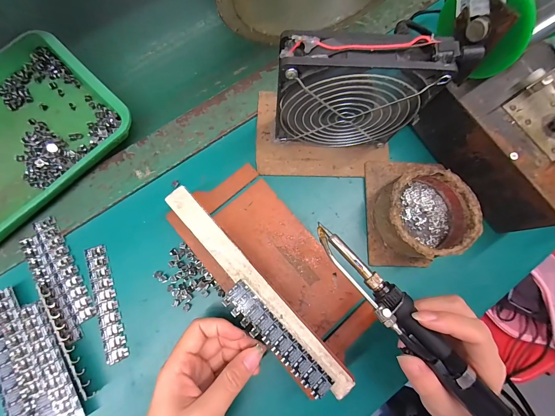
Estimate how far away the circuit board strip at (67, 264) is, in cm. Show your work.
Edges: (40, 220), (88, 318)
True span ≈ 10.5 cm
Apparent span = sqrt((88 - 40)^2 + (318 - 220)^2) = 109 px
Focal length ≈ 260 px
Distance = focal length * true span / apparent span = 260 * 10.5 / 109 = 25.0 cm
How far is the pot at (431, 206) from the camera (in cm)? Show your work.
Edges: (367, 213), (482, 213)
True span ≈ 11.2 cm
Apparent span = 482 - 367 = 115 px
Distance = focal length * true span / apparent span = 260 * 11.2 / 115 = 25.3 cm
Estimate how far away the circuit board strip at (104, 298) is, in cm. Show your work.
Edges: (93, 247), (119, 361)
True span ≈ 11.2 cm
Apparent span = sqrt((119 - 93)^2 + (361 - 247)^2) = 117 px
Distance = focal length * true span / apparent span = 260 * 11.2 / 117 = 24.9 cm
